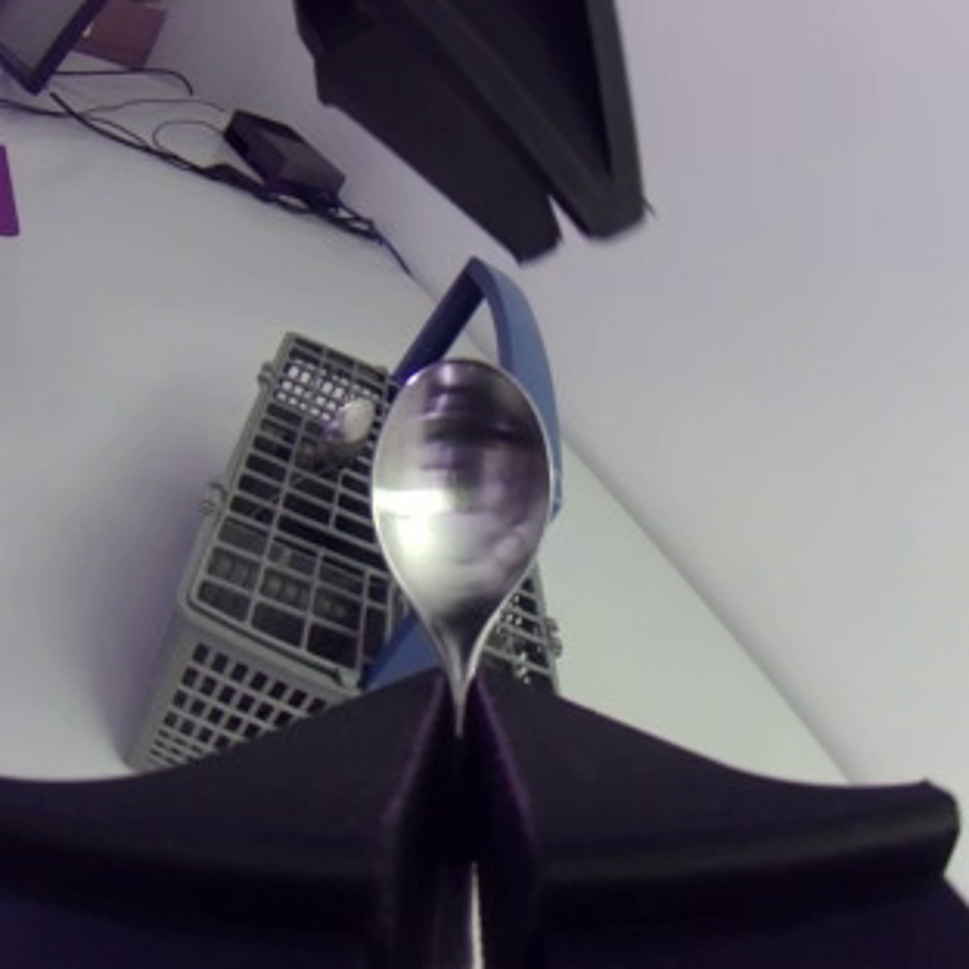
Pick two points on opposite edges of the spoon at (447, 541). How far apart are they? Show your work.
Actual size ~ 2.4 cm
Edge pixels: (380, 541), (538, 541)
Size in the image = 538 - 380 = 158 px
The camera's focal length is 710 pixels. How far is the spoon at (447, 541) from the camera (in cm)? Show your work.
Depth = focal length * actual size / size in the image = 710 * 2.4 / 158 = 10.8 cm
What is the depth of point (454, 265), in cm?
91.3
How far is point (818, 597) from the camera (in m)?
0.63
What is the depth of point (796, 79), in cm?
58.9
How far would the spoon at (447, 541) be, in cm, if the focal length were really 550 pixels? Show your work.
Depth = focal length * actual size / size in the image = 550 * 2.4 / 158 = 8.4 cm
